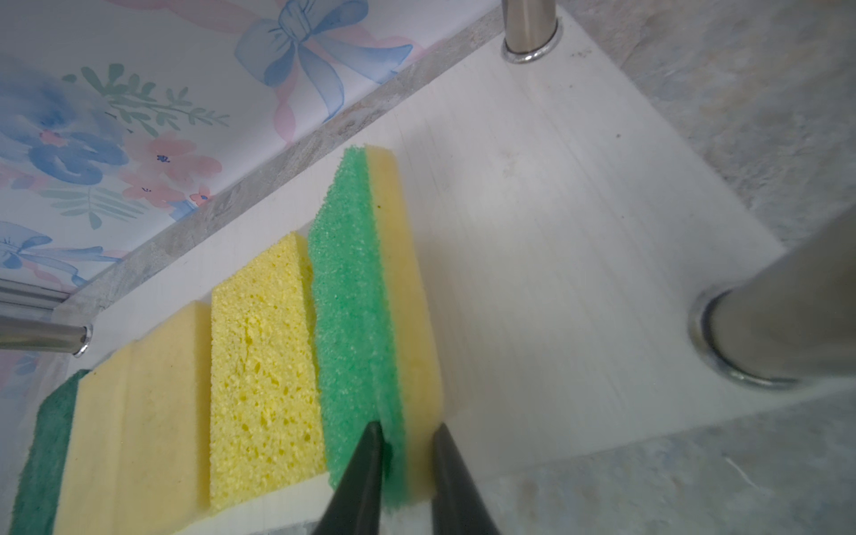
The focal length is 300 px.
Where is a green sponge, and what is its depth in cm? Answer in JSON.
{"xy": [379, 368], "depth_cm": 8.9}
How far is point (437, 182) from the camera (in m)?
0.17
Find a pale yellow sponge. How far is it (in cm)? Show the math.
Location: (265, 409)
Opposite edges: (252, 260), (268, 491)
Size in the image = sqrt((268 - 252)^2 + (491 - 260)^2) = 232 px
Actual size ≈ 11.8 cm
Depth = focal length * actual size / size in the image = 300 * 11.8 / 232 = 15.3 cm
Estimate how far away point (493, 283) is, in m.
0.13
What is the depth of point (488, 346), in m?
0.13
